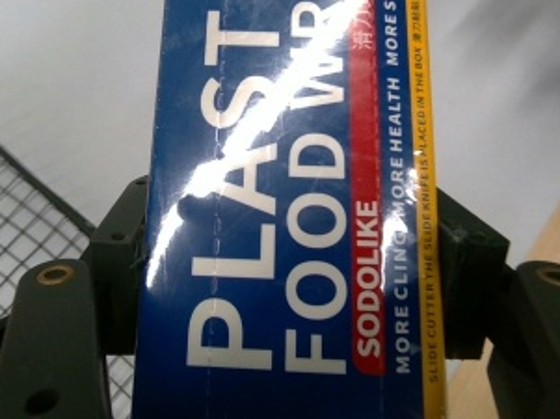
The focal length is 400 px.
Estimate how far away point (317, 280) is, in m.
0.071
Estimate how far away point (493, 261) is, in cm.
7.0
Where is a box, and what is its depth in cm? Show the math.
Location: (289, 215)
Endpoints: (149, 195), (434, 195)
Size in the image = 434 − 149 = 285 px
Actual size ≈ 5.3 cm
Distance from the camera = focal length × actual size ÷ size in the image = 400 × 5.3 ÷ 285 = 7.4 cm
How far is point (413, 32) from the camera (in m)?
0.080
